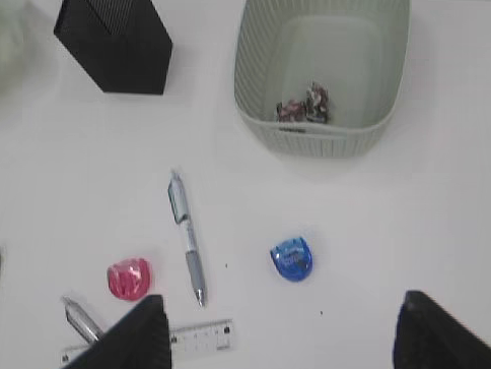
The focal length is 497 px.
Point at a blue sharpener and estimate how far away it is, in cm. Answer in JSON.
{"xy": [292, 258], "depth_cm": 47.2}
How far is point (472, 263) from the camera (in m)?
0.474
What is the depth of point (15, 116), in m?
0.577
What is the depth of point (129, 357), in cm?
9.0
